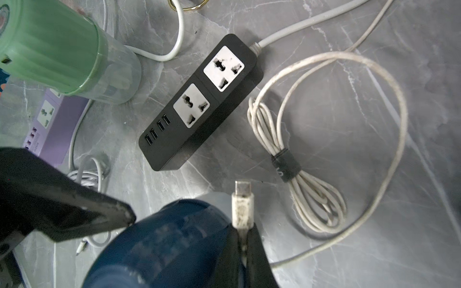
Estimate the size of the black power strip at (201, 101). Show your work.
Physical size ≈ 15.8 cm
Opposite edges: (147, 160), (250, 50)
Size in pixels = √((250 - 147)² + (160 - 50)²) = 151 px
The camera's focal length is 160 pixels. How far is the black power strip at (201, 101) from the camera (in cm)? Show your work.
Distance from the camera = focal length × physical size / size in pixels = 160 × 15.8 / 151 = 16.7 cm
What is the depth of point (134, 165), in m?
0.227
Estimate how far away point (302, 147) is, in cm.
16.4
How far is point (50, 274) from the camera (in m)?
0.256
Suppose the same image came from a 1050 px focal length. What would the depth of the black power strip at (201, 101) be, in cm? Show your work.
Distance from the camera = focal length × physical size / size in pixels = 1050 × 15.8 / 151 = 109.9 cm
